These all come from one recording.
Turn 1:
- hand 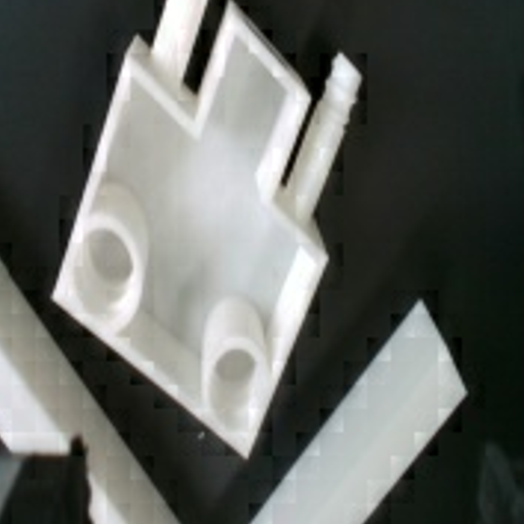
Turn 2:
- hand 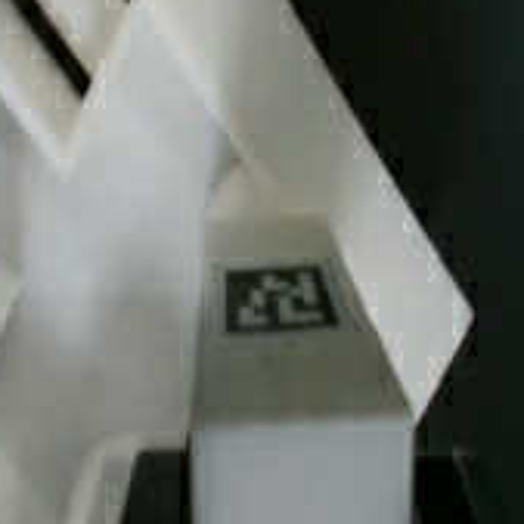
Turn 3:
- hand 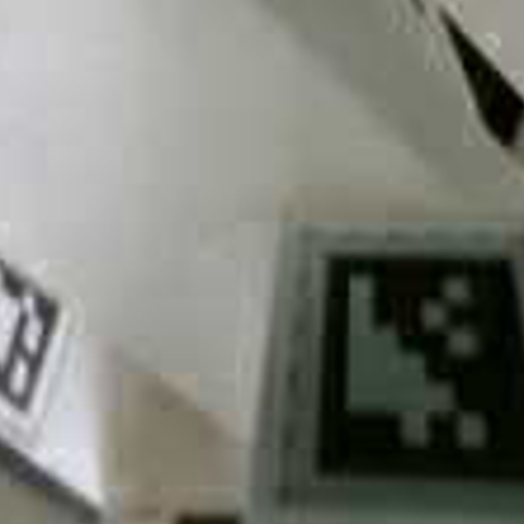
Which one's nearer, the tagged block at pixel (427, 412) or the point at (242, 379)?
tagged block at pixel (427, 412)

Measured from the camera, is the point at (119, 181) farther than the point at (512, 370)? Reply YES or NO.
YES

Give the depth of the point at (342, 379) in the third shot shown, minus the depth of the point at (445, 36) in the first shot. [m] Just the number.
-0.158

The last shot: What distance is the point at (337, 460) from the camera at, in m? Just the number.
0.065

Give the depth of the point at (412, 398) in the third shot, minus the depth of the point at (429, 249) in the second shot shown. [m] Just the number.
-0.071

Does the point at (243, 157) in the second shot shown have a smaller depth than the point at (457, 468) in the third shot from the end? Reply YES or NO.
YES

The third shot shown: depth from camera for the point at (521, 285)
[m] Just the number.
0.076

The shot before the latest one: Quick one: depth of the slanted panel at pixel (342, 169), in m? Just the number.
0.131

